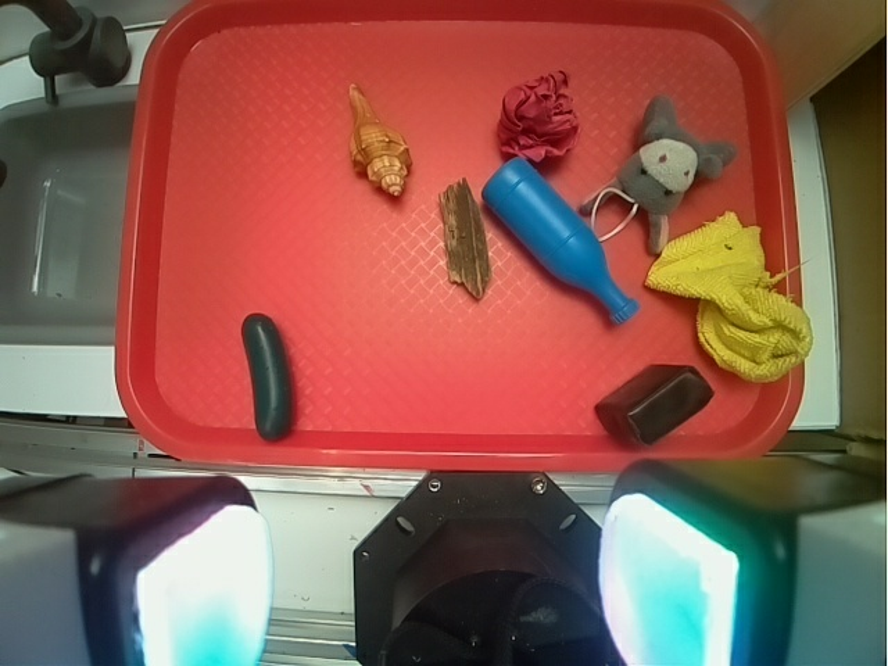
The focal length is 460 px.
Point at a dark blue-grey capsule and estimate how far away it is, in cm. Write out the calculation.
Position in the image: (267, 375)
Edge pixels: (260, 314), (279, 437)
Span in pixels = sqrt((279 - 260)^2 + (437 - 314)^2) = 124 px
Actual span: about 7.3 cm
Distance from the camera = focal length * actual span / span in pixels = 460 * 7.3 / 124 = 27.1 cm
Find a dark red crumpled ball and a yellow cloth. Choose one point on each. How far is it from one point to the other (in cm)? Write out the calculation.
Dark red crumpled ball: at (539, 115), depth: about 25.0 cm
Yellow cloth: at (736, 299), depth: about 24.3 cm
Gap across the image: about 14.8 cm
Depth gap = 25.0 - 24.3 = 0.7 cm
Distance = sqrt(gap across the image^2 + depth gap^2) = sqrt(14.8^2 + 0.7^2) = 14.8 cm
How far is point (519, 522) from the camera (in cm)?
25.1
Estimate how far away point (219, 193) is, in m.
0.292
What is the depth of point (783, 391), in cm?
25.9
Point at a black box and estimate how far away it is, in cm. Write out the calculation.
Position in the image: (652, 401)
Edge pixels: (611, 435), (697, 371)
Span in pixels = sqrt((697 - 611)^2 + (435 - 371)^2) = 107 px
Actual span: about 5.8 cm
Distance from the camera = focal length * actual span / span in pixels = 460 * 5.8 / 107 = 24.9 cm
